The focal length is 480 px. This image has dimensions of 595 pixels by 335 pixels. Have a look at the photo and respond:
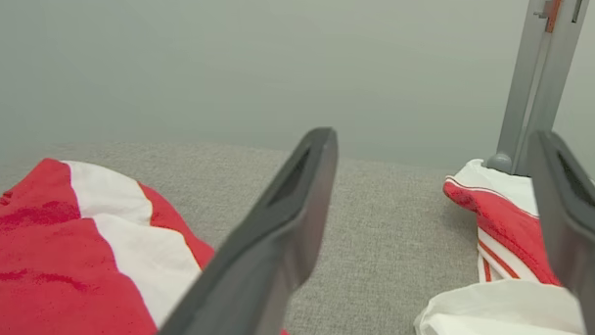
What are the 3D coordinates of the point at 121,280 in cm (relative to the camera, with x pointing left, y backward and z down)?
(9.1, -29.1, 5.9)

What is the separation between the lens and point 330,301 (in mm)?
299

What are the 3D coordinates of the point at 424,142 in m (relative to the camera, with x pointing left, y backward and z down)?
(-0.201, -0.751, -0.039)

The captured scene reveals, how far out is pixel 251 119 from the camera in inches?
31.47

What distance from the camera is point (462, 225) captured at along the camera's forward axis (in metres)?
0.359

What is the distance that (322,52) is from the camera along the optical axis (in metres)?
0.714

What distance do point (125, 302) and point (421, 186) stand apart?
24.2 cm

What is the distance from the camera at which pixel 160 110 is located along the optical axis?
82.5 cm

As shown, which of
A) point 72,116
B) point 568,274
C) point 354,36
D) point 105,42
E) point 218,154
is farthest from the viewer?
point 72,116

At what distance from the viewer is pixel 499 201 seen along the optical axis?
33.2cm

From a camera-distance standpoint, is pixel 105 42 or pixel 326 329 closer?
pixel 326 329

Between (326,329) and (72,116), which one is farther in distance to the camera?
(72,116)

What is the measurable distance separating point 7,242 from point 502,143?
0.638m

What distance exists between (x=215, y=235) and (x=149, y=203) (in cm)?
4.7

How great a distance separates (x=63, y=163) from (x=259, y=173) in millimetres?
143

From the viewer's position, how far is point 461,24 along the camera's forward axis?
644 mm

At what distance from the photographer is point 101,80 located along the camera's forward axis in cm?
82.2

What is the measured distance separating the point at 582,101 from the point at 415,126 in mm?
262

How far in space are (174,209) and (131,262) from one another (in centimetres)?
5.8

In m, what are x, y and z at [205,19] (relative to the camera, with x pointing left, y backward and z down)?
(0.130, -0.731, -0.217)

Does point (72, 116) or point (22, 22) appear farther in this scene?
point (72, 116)

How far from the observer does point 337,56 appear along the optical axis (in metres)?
0.712

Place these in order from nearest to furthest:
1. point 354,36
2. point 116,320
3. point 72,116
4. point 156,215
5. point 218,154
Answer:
point 116,320 → point 156,215 → point 218,154 → point 354,36 → point 72,116
